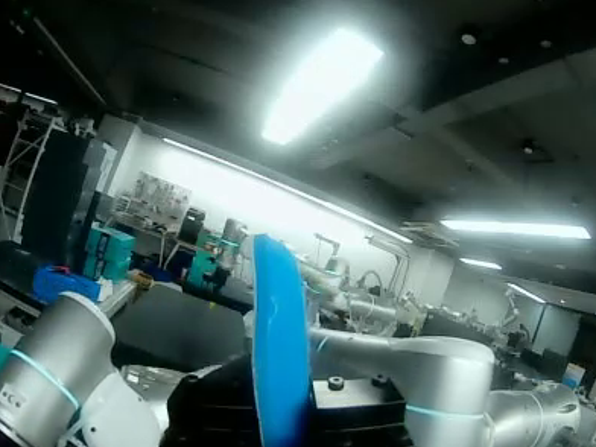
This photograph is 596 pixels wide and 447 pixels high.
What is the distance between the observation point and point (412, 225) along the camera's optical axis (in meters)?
5.057

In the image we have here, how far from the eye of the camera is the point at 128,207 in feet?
16.355

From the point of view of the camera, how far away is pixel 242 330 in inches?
71.73

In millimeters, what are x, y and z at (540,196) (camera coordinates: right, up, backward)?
(2814, 319, -2947)

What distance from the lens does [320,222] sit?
553.3 cm

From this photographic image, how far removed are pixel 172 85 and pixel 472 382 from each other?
483.3 cm

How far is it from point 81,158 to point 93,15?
238.1cm

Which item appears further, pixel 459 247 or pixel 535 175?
pixel 459 247

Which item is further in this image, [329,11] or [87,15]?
[87,15]

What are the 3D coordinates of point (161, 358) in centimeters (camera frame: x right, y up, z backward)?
(-52.4, -51.9, -108.5)

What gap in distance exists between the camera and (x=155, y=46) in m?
3.098

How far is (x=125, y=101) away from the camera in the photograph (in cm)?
449.9

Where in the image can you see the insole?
(280, 367)

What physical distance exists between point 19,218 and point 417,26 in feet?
12.943

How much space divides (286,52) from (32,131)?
2864 mm

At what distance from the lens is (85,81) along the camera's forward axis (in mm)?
3454

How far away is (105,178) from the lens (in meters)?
4.657

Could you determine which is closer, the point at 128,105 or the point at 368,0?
the point at 368,0
